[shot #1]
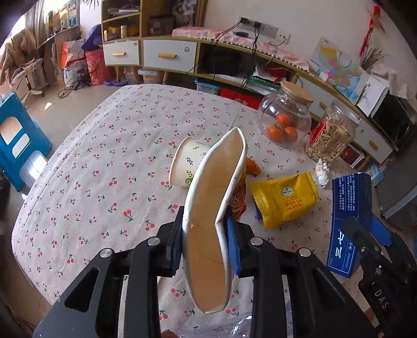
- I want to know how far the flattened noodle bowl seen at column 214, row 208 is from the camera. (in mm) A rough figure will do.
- Looks like 104 millimeters.
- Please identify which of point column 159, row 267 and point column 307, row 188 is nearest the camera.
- Point column 159, row 267 is closest.
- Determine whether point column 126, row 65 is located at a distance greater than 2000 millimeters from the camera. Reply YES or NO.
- NO
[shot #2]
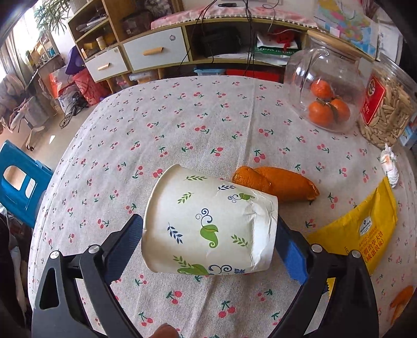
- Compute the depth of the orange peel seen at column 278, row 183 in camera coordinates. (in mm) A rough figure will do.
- It's roughly 126 millimeters from the lens.
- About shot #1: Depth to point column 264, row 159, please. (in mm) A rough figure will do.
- Looks like 307 millimeters.
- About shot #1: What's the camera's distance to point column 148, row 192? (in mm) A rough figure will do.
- Estimated at 234 millimeters.
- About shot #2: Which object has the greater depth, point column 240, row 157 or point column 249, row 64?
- Point column 249, row 64 is more distant.
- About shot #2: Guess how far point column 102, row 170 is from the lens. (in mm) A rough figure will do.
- Close to 192 millimeters.
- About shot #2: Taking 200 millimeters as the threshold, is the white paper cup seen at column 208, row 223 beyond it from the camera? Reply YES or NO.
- NO
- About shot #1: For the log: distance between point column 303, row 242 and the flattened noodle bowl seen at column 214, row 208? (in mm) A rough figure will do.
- It's about 219 millimeters.
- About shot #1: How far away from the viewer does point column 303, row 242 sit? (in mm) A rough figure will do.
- About 216 millimeters from the camera.
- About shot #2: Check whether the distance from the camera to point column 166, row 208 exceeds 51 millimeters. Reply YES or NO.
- YES
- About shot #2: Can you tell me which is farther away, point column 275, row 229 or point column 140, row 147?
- Point column 140, row 147 is further away.
